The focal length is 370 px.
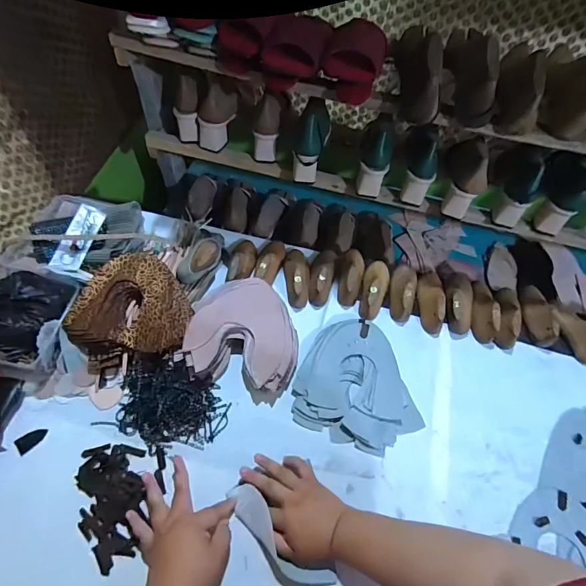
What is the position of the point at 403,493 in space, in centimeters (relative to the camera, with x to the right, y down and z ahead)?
(16.8, 30.7, 56.8)

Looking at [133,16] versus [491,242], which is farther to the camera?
[491,242]

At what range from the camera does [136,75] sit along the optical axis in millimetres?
770

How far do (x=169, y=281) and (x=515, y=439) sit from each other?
645 mm

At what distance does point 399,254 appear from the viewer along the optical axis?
3.285 feet

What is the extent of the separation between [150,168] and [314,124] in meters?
0.808

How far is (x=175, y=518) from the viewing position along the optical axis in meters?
0.473

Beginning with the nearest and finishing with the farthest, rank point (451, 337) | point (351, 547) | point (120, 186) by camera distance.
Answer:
1. point (351, 547)
2. point (451, 337)
3. point (120, 186)

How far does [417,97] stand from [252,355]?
0.483 metres

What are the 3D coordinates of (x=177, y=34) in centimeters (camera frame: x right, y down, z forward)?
(-18.5, -41.4, 59.6)

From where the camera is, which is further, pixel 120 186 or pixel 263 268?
pixel 120 186

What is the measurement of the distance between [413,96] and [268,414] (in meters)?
0.557

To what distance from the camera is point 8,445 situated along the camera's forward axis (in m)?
0.555

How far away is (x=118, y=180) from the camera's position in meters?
1.089

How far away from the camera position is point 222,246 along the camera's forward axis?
2.575 ft

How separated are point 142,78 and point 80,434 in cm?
69.8

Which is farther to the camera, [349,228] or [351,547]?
[349,228]

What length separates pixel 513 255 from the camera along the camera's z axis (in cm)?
105.1

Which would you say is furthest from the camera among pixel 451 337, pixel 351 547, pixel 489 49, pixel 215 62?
pixel 451 337

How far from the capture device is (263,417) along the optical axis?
61.5cm

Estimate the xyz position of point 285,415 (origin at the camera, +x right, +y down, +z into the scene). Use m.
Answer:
(-0.013, 0.203, 0.615)

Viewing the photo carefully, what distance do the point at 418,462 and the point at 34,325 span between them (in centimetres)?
64.7

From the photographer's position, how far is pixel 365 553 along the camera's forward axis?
447 mm
